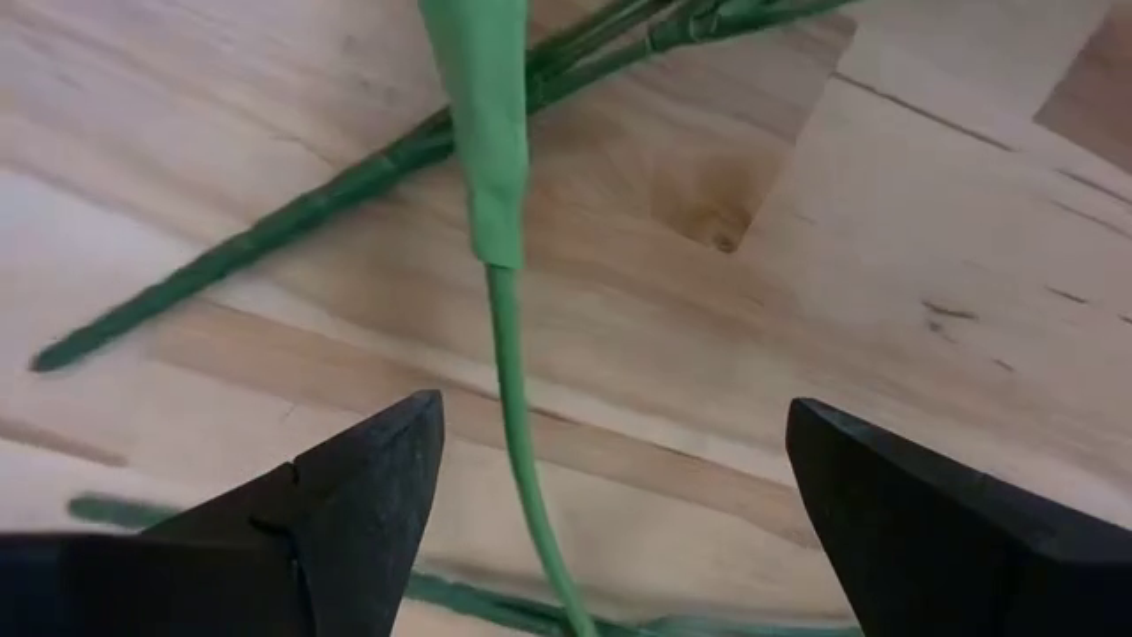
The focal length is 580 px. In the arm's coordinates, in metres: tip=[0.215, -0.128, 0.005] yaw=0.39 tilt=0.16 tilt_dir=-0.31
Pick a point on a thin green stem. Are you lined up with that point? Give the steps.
Thin green stem: pixel (515, 390)
Spot straight below the gripper: (614, 399)
Error right in the image ≈ -0.020 m
Error up in the image ≈ 0.004 m
Image right, in the arm's axes = (cos(yaw), sin(yaw)) = (cos(0.39), sin(0.39)) = (0.925, 0.380)
Image up, in the arm's axes = (-sin(yaw), cos(yaw)) = (-0.380, 0.925)
Move = error right × image right + error up × image up = -0.020 × (0.925, 0.380) + 0.004 × (-0.380, 0.925) = (-0.020, -0.004) m
Target = tip + move = (0.215, -0.128) + (-0.020, -0.004) = (0.195, -0.132) m
Length of the move = √((-0.020)² + (-0.004)²) = 0.02040 m
Lined up (within 0.02 m)? 0.02040 ≥ 0.02, so no
